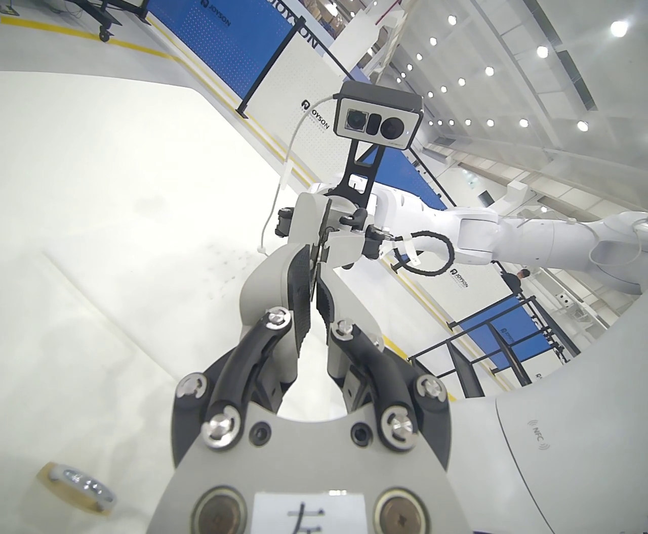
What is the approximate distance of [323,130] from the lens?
2729mm

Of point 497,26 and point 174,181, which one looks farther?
point 497,26

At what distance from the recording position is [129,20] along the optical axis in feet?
6.793

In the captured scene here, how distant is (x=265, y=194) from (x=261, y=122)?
2.735 metres

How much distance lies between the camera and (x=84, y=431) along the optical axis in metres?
0.154

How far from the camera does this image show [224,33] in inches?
92.06

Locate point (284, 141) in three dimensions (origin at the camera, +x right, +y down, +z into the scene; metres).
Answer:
(-0.362, -1.497, 2.855)

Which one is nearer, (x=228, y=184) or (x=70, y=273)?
(x=70, y=273)

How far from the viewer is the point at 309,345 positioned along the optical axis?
39.3 cm

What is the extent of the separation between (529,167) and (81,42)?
9302 millimetres

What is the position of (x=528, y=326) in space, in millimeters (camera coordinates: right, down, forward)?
(3539, 991, 3830)

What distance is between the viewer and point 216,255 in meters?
0.341

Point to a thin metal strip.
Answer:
(313, 286)

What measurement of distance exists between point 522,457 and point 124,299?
50.7 centimetres

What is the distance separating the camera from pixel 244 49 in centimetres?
240.1

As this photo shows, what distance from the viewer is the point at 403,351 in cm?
245.3

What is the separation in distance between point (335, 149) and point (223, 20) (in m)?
1.715

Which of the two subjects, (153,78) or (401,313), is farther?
(401,313)
